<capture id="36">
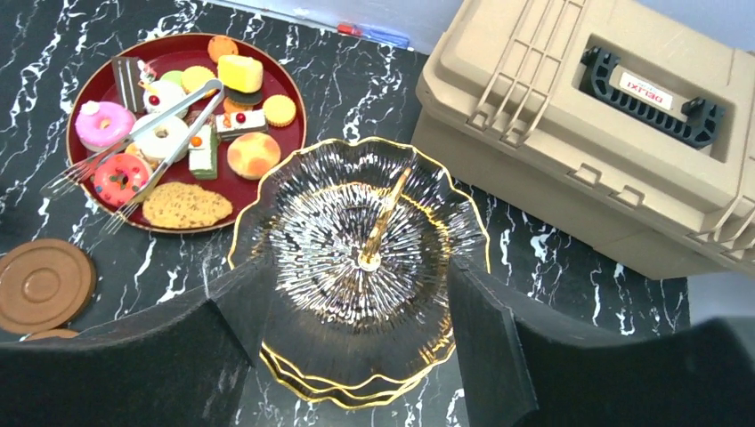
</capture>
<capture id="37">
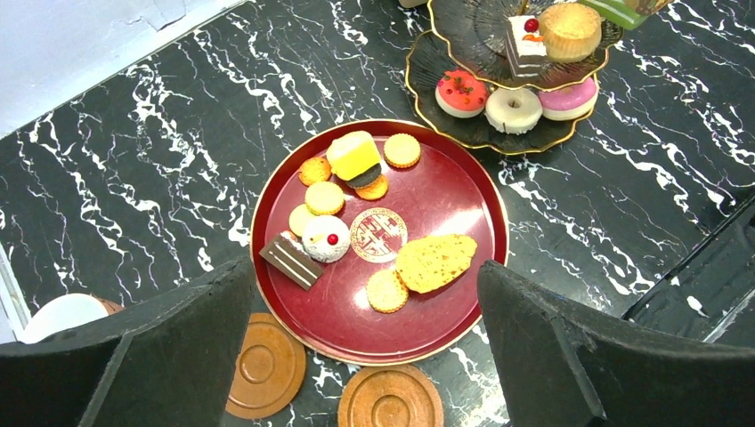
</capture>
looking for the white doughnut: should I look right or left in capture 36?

left

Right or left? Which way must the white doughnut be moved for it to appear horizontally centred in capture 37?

left

